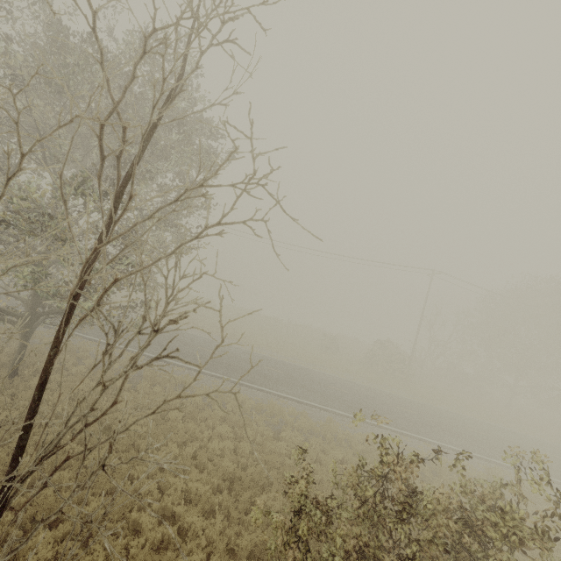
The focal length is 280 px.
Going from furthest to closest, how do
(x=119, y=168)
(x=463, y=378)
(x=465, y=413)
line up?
(x=463, y=378) > (x=465, y=413) > (x=119, y=168)

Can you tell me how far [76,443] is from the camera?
30.1 feet

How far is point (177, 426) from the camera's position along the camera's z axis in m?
11.0

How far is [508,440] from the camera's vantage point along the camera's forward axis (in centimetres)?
1984

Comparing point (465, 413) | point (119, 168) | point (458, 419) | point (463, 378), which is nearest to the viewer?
point (119, 168)

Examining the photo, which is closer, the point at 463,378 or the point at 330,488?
the point at 330,488

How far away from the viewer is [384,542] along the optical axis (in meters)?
5.99

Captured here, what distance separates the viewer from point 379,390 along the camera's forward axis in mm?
23312

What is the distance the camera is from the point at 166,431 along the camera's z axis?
10.6 metres

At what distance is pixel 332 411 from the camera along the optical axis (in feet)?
55.0

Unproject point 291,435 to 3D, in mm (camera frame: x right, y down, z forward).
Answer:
(501, 7076, 12828)

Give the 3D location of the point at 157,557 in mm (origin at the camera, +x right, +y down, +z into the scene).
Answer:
(-2624, 5893, 5977)

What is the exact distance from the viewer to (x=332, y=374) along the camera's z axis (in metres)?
24.7

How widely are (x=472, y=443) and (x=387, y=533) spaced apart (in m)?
16.4

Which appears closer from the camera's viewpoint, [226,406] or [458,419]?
[226,406]

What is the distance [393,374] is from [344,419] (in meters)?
14.6

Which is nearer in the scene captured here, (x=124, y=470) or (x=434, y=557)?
(x=434, y=557)

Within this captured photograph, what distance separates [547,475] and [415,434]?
1358 centimetres

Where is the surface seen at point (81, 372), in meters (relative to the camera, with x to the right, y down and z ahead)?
(-8.71, 4.06, 12.31)

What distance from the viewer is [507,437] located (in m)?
20.4

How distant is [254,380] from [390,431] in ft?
28.1

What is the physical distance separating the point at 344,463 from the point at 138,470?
331 inches
